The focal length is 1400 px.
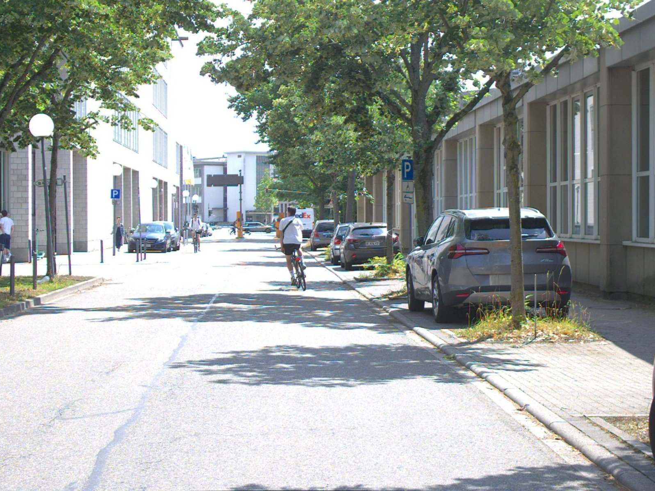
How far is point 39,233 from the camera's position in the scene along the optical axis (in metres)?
49.9

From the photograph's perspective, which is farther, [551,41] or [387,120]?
[387,120]

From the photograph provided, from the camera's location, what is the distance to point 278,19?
90.8 feet

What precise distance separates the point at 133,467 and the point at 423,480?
1.77m

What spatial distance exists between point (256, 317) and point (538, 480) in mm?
13584

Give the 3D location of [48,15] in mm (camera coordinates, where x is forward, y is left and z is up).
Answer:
(23857, 4757, 3906)

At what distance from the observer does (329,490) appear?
7.90m

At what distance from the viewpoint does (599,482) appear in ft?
27.1

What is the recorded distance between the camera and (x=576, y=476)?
8497mm

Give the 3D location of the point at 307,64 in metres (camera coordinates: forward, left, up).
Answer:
(26.71, 0.38, 3.42)

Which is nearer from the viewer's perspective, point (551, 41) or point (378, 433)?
point (378, 433)

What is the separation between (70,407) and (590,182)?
20458 mm

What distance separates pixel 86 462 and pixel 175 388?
374 cm

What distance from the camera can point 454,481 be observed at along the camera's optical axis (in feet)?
27.0

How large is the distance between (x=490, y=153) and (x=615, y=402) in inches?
1142

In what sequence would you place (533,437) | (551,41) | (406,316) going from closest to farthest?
(533,437) → (551,41) → (406,316)

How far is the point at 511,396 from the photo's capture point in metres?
12.1

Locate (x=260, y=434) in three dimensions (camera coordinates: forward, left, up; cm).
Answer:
(996, 47, -134)

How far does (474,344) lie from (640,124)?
971cm

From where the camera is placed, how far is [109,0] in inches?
967

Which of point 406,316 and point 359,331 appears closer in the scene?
point 359,331

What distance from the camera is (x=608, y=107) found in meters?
27.9

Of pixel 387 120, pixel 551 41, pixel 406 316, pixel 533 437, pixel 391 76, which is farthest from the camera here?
pixel 387 120
